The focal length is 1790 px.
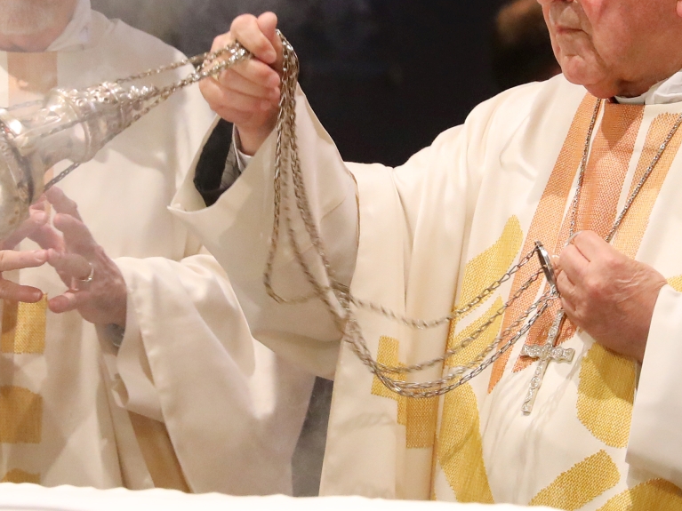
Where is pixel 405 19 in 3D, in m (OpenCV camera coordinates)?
(0.19, -0.69, 5.27)

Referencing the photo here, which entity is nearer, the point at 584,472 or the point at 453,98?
the point at 584,472

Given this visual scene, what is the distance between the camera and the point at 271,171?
10.9 feet

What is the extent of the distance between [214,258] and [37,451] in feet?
1.72

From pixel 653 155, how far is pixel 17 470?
139cm

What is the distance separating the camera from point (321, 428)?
4.79 meters

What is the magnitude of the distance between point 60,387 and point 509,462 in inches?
37.7

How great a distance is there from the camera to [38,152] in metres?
2.80

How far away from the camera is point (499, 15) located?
5.30 metres

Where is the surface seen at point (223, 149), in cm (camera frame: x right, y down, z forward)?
(-23, -20, 344)

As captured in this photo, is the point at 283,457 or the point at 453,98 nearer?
the point at 283,457

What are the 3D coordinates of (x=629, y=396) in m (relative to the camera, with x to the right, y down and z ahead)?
(0.50, 0.25, 3.12)

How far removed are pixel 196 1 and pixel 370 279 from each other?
4.72ft

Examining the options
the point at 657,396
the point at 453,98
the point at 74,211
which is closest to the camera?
the point at 657,396

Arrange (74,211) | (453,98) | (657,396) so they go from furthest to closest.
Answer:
(453,98) → (74,211) → (657,396)

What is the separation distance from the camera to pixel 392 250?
3.50 m

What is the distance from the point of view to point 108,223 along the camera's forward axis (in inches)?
147

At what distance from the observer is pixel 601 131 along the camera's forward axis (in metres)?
3.52

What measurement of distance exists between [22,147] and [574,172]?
3.93ft

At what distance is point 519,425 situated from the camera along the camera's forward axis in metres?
3.20

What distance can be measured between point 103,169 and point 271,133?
0.61m

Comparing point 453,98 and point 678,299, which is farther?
point 453,98

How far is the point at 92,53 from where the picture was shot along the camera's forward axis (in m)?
3.85
